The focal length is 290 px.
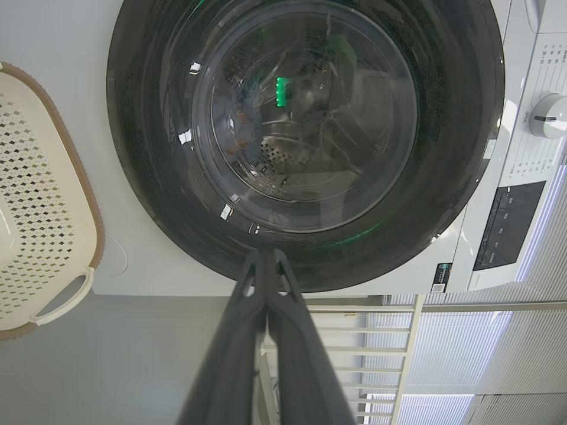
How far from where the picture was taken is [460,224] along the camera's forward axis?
41.2 cm

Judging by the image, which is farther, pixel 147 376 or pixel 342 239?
pixel 147 376

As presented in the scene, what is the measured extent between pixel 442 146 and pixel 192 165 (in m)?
0.320

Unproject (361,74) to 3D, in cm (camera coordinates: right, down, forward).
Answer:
(9.9, -17.6, 36.3)

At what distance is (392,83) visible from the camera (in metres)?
0.350

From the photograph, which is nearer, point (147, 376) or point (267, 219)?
point (267, 219)

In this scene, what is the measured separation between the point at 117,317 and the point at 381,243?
61.7 centimetres

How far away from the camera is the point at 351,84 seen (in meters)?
0.373

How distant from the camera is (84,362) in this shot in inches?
21.47

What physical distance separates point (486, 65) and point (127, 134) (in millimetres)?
410

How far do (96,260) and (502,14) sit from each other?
601 mm

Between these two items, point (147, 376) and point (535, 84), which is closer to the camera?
point (535, 84)

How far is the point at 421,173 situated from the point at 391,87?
0.370 ft

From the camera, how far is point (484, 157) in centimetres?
32.8

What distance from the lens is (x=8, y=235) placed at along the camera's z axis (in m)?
0.406

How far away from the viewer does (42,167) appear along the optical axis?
15.22 inches

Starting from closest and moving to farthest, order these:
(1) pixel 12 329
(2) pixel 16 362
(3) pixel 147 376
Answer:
(1) pixel 12 329 → (2) pixel 16 362 → (3) pixel 147 376

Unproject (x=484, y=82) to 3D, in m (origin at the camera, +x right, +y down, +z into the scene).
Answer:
(0.210, -0.136, 0.298)

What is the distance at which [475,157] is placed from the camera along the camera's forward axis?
0.331 m

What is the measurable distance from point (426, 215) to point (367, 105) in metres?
0.163

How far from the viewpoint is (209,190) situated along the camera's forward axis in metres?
0.415

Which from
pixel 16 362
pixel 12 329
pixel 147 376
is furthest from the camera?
pixel 147 376

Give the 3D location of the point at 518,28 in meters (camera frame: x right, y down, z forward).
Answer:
(0.257, -0.202, 0.304)
